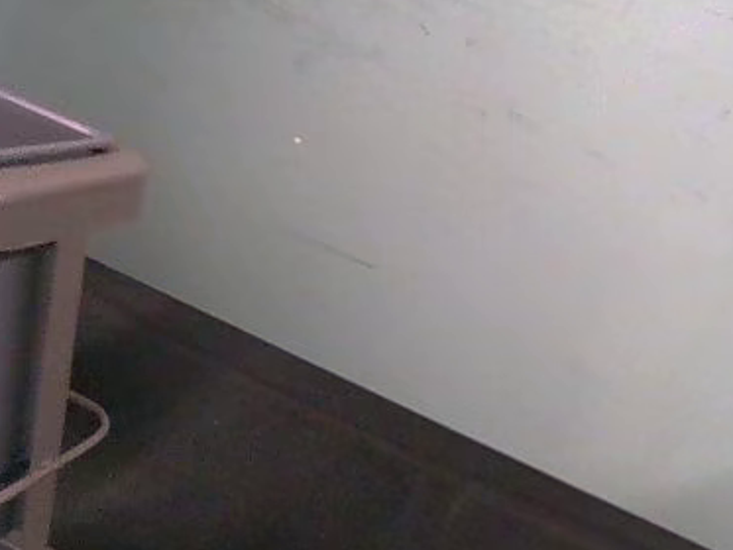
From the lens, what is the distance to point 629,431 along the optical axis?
2.290 ft

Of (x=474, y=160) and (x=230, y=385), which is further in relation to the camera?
(x=474, y=160)

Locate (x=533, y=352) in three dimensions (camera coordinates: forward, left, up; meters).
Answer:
(0.717, -0.157, -0.073)

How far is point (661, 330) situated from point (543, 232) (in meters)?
0.135

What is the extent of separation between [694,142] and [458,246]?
0.221 m

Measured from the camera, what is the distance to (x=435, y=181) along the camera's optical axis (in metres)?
0.713

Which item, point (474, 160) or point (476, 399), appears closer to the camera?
point (474, 160)

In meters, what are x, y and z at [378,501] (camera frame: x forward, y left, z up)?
(0.354, -0.006, -0.106)

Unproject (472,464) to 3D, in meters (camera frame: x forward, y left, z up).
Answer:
(0.405, -0.057, -0.102)

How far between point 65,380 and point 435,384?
0.589 meters

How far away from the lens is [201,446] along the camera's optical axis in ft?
1.173

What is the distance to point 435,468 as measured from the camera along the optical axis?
1.282 feet

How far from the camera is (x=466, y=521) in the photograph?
14.15 inches

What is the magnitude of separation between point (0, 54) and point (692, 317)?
0.750m

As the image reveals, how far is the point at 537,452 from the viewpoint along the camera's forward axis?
741 millimetres

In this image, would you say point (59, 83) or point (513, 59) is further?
point (59, 83)

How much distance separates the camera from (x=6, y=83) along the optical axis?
869mm

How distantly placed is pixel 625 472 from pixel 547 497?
35.4 cm

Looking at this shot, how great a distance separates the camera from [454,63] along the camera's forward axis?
0.678 meters

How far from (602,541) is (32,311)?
299 millimetres

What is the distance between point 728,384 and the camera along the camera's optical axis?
0.652 meters

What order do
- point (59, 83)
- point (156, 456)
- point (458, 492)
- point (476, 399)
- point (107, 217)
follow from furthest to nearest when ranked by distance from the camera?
1. point (59, 83)
2. point (476, 399)
3. point (458, 492)
4. point (156, 456)
5. point (107, 217)

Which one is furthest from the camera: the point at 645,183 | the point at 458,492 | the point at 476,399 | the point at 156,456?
the point at 476,399
